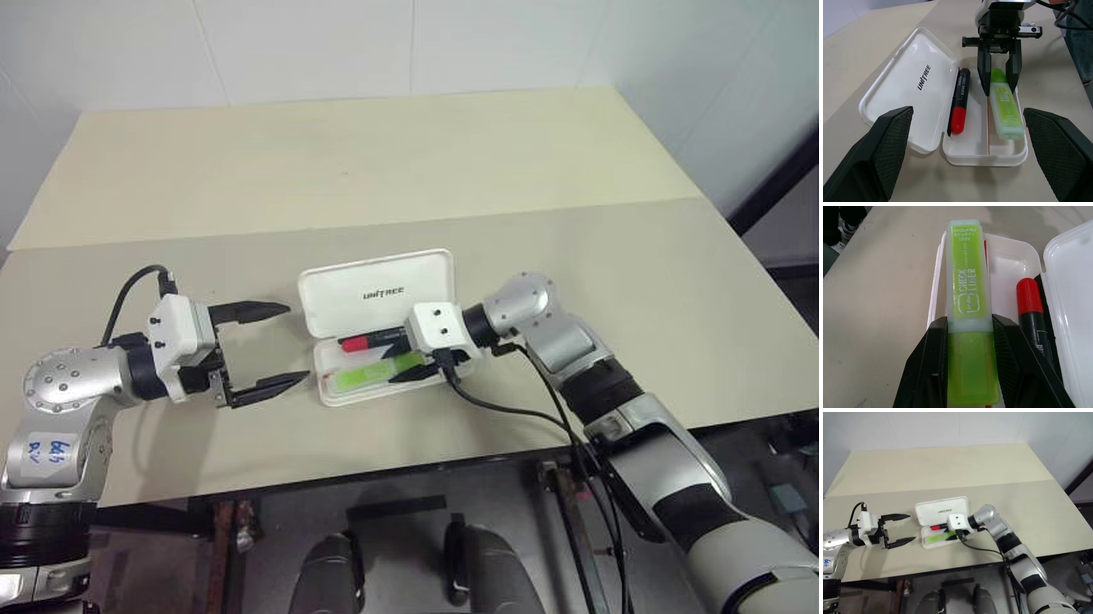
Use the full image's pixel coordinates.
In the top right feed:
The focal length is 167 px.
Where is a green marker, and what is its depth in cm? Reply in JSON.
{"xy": [1005, 110], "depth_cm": 17.3}
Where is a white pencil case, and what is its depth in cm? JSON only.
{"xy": [924, 80], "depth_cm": 21.4}
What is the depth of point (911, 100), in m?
0.182
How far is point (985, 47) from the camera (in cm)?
20.8
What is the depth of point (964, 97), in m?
0.219
